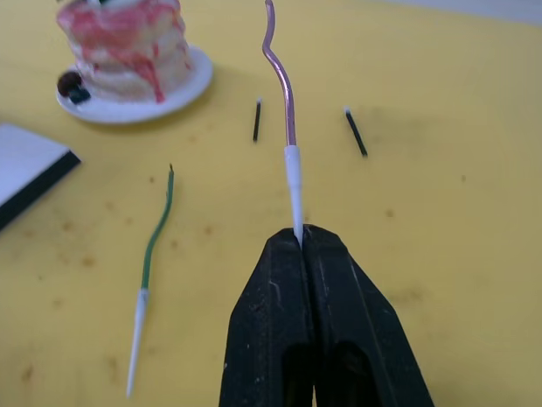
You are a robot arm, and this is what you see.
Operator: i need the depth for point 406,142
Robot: about 23.9 cm
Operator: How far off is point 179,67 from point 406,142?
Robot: about 17.7 cm
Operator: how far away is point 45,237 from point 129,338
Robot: about 8.3 cm
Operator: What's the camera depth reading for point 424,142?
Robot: about 23.9 cm
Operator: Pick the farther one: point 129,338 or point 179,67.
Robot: point 179,67
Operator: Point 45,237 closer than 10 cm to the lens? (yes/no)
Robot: no
